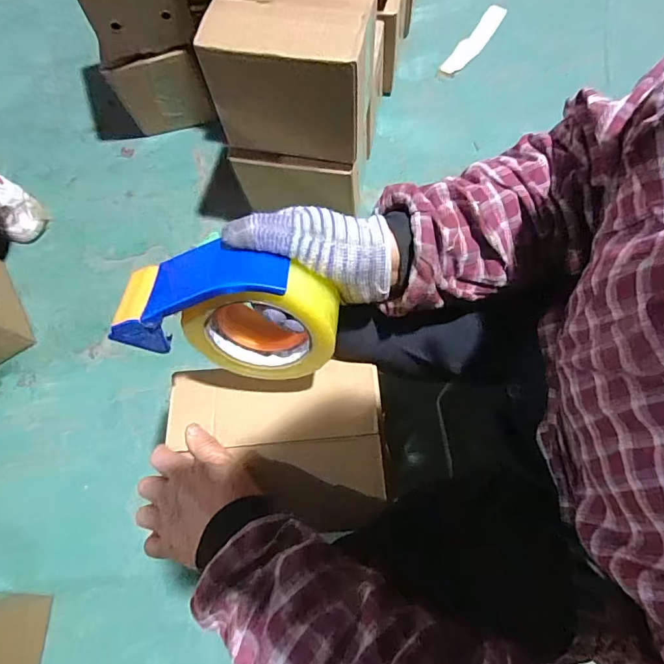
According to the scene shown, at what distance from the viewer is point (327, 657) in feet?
0.810

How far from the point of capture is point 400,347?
1.322ft

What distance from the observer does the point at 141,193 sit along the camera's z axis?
0.905 metres

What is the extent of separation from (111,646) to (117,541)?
13.7 cm

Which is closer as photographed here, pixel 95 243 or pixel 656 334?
pixel 656 334

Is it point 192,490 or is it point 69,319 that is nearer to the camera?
point 192,490

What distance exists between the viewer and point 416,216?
1.031ft

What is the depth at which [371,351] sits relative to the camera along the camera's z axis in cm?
40.3

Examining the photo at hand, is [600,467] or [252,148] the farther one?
[252,148]

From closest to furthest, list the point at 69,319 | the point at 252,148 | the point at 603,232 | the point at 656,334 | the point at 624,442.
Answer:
the point at 656,334
the point at 624,442
the point at 603,232
the point at 252,148
the point at 69,319

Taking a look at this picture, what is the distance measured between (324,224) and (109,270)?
2.260 ft

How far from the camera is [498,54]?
0.930 metres

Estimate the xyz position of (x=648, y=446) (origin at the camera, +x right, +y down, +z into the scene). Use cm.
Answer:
(16.1, 5.8, 22.1)

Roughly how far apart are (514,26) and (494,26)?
0.046 m

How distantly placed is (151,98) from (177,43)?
0.425 ft

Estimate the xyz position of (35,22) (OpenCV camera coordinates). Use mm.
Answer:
(-685, -718, 1066)

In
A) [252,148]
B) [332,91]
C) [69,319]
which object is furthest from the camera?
[69,319]

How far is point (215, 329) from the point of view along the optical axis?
0.355 meters

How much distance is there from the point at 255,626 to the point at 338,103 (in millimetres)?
572

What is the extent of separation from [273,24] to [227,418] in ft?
1.557

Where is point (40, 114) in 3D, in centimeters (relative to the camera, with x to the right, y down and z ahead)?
(-63.0, -47.3, 99.8)

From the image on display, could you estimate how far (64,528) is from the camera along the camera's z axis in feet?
2.337

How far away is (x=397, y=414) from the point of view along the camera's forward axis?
2.354ft
